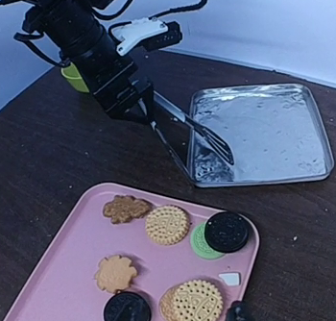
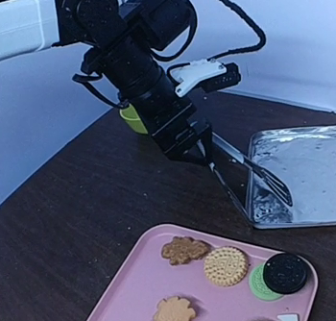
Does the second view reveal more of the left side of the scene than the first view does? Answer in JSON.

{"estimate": "yes"}

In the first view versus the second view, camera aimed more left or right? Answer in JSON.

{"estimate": "right"}

